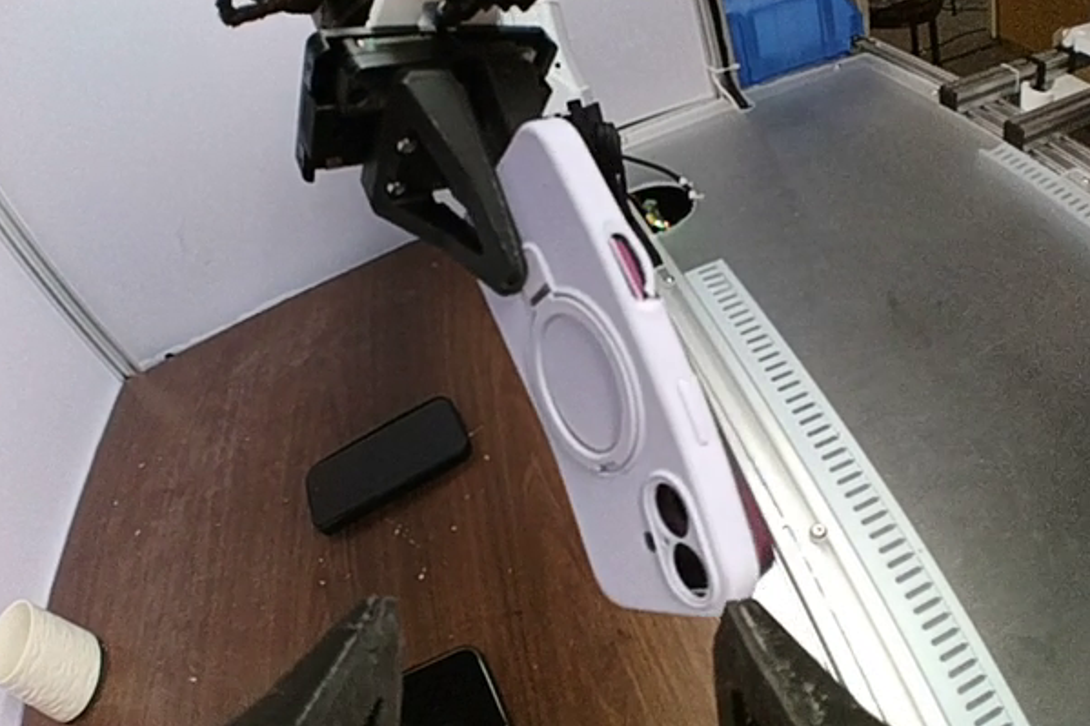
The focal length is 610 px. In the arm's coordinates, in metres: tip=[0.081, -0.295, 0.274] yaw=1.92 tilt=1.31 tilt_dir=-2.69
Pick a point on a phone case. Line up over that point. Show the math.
Phone case: pixel (586, 332)
Spot straight below the gripper: below the picture
Error right in the picture ≈ 0.001 m
Error up in the picture ≈ 0.094 m
Picture right, in the arm's axes = (cos(yaw), sin(yaw)) = (cos(1.92), sin(1.92)) = (-0.342, 0.940)
Picture up, in the arm's axes = (-sin(yaw), cos(yaw)) = (-0.940, -0.342)
Move = error right × picture right + error up × picture up = 0.001 × (-0.342, 0.940) + 0.094 × (-0.940, -0.342) = (-0.089, -0.031) m
Goal = tip + move = (0.081, -0.295) + (-0.089, -0.031) = (-0.008, -0.326) m
Distance to move = √((-0.089)² + (-0.031)²) = 0.094 m
Already lined up (within 0.02 m)? 0.094 ≥ 0.02, so no
